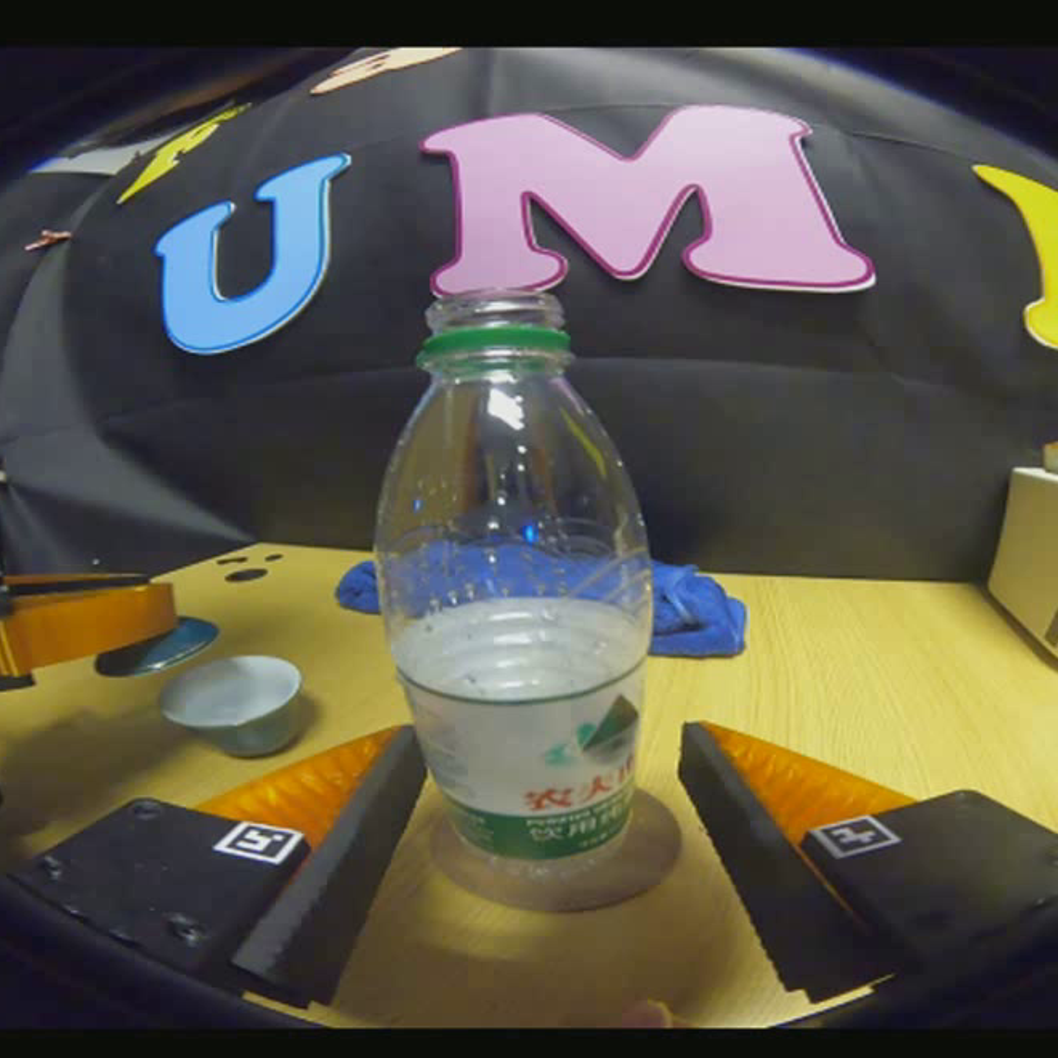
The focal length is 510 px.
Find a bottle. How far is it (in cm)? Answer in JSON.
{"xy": [513, 560], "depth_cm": 11.8}
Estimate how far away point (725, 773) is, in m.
0.121
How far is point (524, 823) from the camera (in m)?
0.141
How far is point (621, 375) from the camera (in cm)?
44.1
